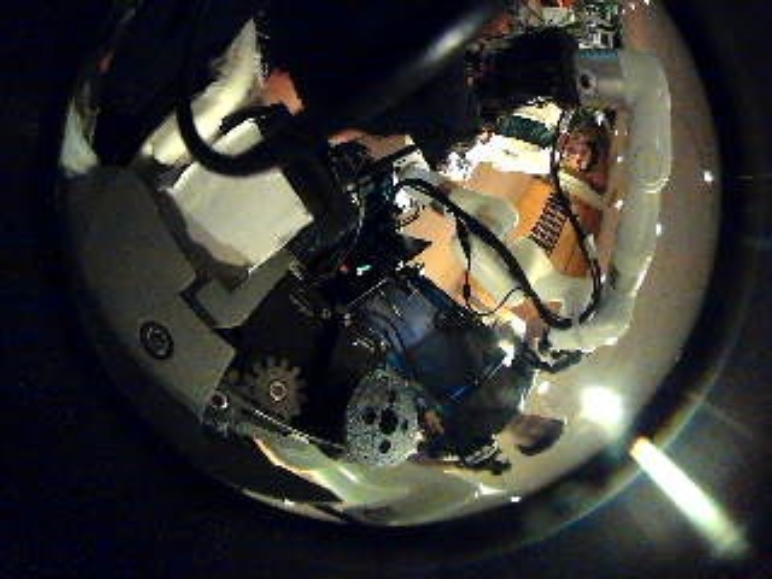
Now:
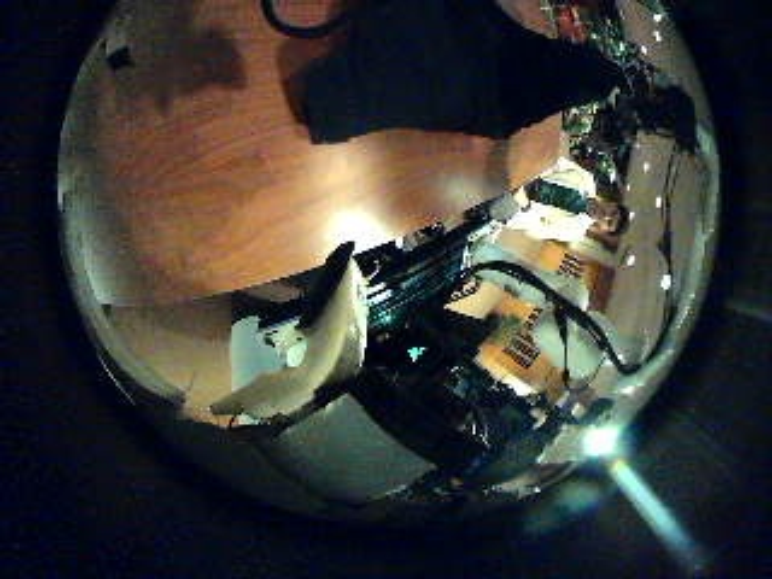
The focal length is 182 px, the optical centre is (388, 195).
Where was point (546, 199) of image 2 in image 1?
[510, 131]
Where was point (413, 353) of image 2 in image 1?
[360, 271]
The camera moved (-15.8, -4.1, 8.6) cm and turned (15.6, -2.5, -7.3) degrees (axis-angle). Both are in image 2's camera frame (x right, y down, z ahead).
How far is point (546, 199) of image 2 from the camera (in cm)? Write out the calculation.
Same point in image 1: (510, 131)
Lens distortion: too large to triangulate
Depth by eye ≈ 88.7 cm
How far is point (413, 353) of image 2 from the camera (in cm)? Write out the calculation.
Same point in image 1: (360, 271)
Lens distortion: too large to triangulate
Depth by eye ≈ 34.8 cm
